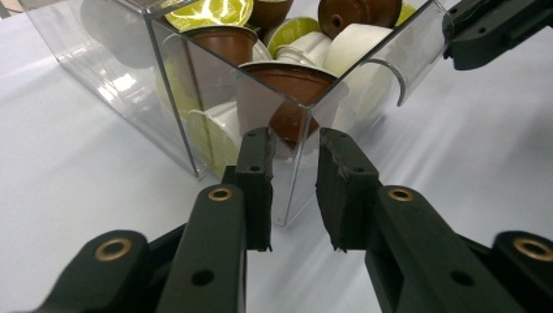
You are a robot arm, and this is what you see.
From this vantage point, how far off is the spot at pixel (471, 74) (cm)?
27.7 centimeters
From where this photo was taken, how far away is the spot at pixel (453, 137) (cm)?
22.4 centimeters
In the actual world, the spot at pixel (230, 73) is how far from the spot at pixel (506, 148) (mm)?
233 millimeters
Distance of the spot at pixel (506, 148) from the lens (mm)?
221 millimeters
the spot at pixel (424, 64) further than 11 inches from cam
no
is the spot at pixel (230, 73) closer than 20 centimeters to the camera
yes
